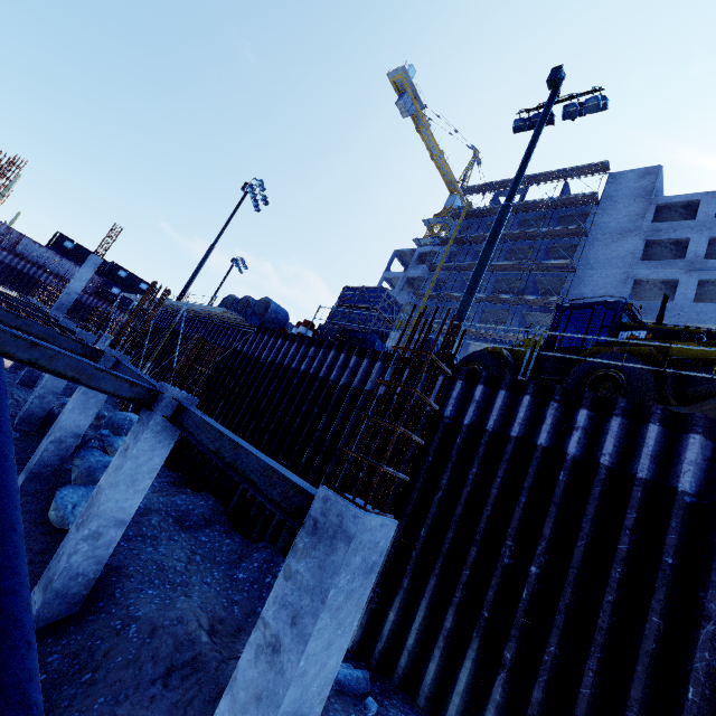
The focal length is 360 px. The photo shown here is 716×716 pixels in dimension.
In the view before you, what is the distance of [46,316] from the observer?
55.1 ft

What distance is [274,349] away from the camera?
43.8 ft

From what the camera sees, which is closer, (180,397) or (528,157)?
(180,397)

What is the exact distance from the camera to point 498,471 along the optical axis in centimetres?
688

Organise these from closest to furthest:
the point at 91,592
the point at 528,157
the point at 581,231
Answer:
the point at 91,592
the point at 528,157
the point at 581,231

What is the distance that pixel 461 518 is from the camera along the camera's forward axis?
6.92 m

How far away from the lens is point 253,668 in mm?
3100

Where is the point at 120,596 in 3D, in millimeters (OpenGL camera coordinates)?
(-4348, -4368, -6547)

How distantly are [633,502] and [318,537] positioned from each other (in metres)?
5.17

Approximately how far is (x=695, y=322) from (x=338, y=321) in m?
28.6

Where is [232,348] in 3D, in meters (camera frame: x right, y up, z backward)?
(-5.33, 0.40, -15.17)

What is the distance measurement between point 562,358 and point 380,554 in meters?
9.21

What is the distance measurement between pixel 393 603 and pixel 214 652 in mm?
3212

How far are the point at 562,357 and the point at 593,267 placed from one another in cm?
2844

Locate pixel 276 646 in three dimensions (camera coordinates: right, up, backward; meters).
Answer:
(-0.70, -2.47, -3.07)

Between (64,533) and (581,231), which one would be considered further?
(581,231)

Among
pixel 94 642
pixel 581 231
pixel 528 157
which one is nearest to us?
pixel 94 642

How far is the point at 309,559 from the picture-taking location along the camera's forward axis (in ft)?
10.7

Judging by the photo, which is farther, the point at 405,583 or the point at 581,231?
the point at 581,231

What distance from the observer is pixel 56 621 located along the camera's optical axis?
5926 mm

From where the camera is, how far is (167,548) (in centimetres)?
838

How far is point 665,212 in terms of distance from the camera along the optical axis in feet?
108

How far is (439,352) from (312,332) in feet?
38.2
